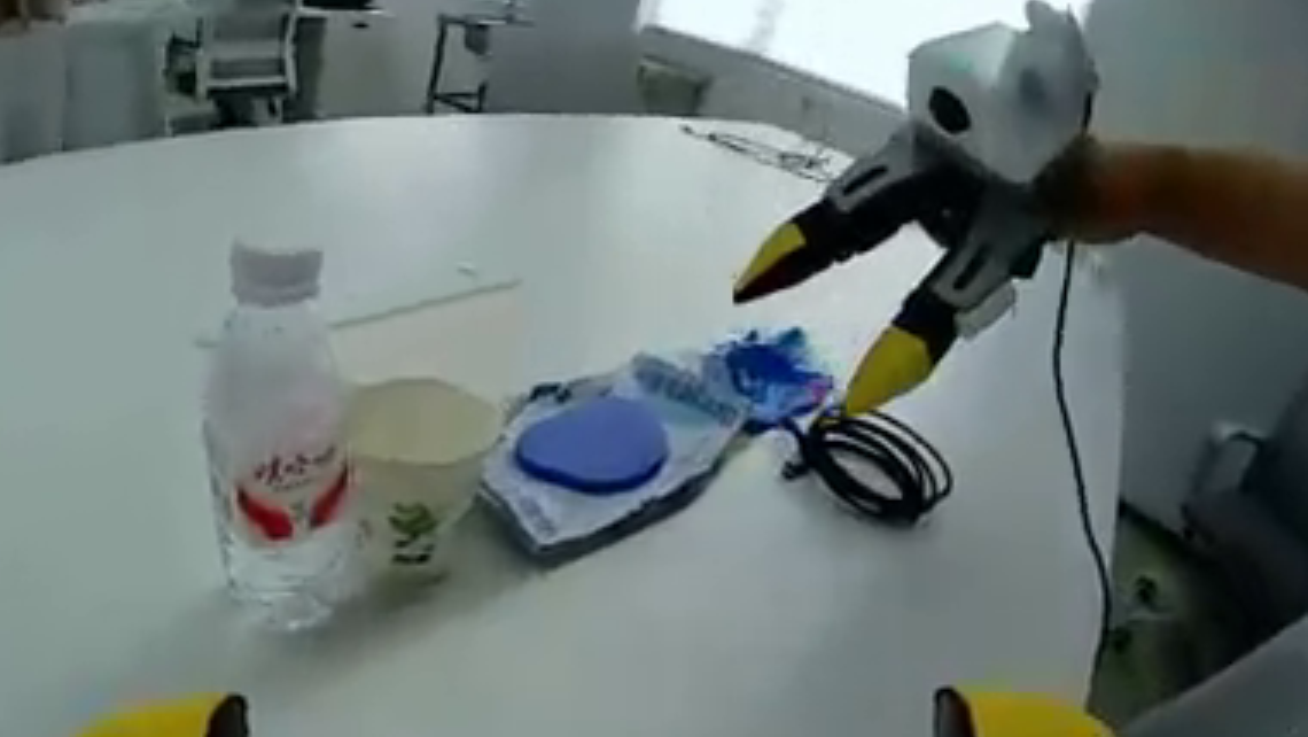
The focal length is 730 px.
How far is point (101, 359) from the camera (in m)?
0.421
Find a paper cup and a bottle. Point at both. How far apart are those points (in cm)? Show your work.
Paper cup: at (421, 432), depth ≈ 31.5 cm
Bottle: at (277, 449), depth ≈ 23.9 cm
Offset across the image ≈ 3.6 cm
Depth offset = 31.5 - 23.9 = 7.6 cm
Distance = sqrt(offset across the image^2 + depth offset^2) = sqrt(3.6^2 + 7.6^2) = 8.4 cm
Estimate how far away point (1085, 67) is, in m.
0.228
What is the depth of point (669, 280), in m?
0.754
